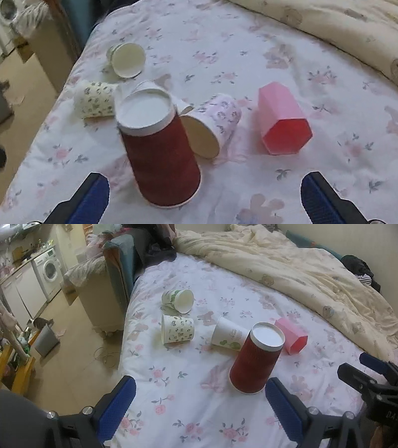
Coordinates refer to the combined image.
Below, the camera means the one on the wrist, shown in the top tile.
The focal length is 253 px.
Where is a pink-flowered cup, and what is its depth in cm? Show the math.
Pixel: (212, 128)
Endpoints: (203, 103), (225, 146)
Size in the image = √((225 − 203)² + (146 − 103)²) = 48 px
Actual size ≈ 6.1 cm
Depth = focal length × actual size / size in the image = 253 × 6.1 / 48 = 32.2 cm
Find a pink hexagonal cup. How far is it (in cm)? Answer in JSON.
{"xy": [282, 125], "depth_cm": 29.1}
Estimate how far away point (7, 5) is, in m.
2.01
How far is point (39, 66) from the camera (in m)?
1.64
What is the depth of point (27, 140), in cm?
108.6
